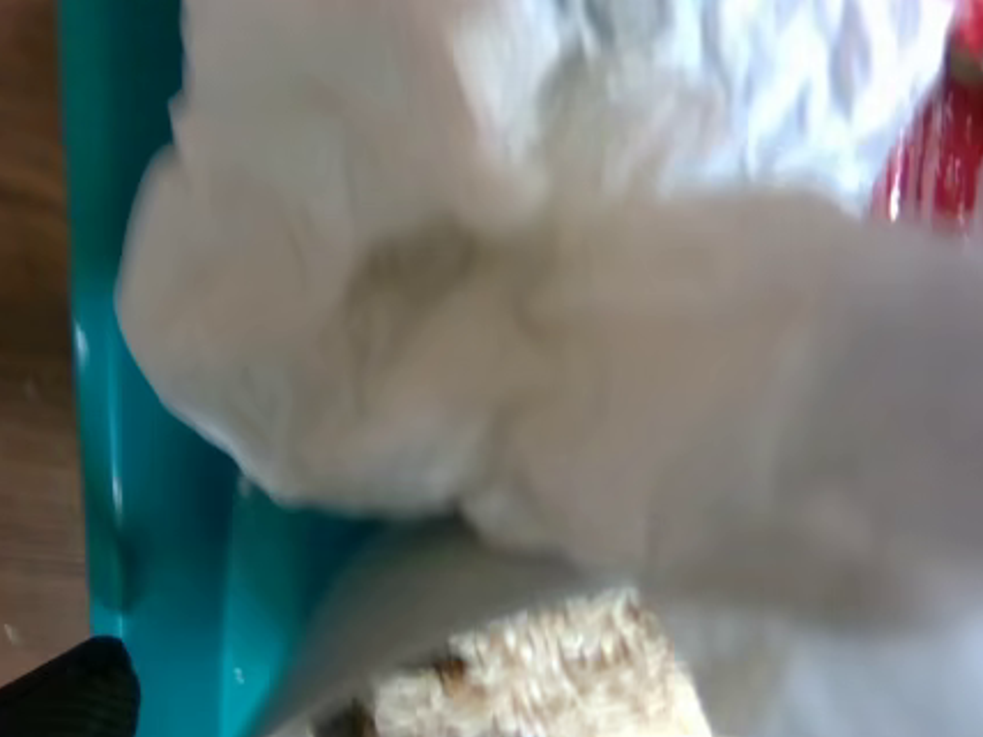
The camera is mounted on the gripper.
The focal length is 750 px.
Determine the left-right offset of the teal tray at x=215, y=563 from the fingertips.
Just about 3.7 cm to the left.

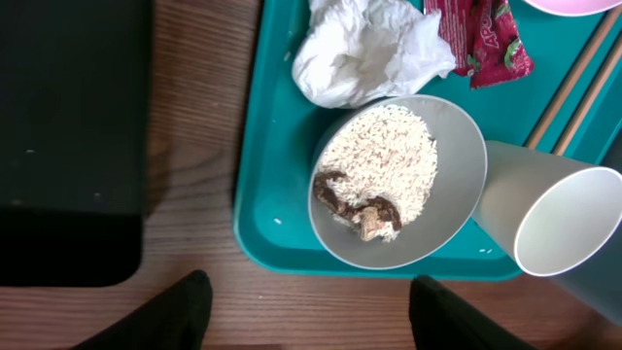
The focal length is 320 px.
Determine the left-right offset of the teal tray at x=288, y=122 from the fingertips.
Just about 1.5 cm to the left.

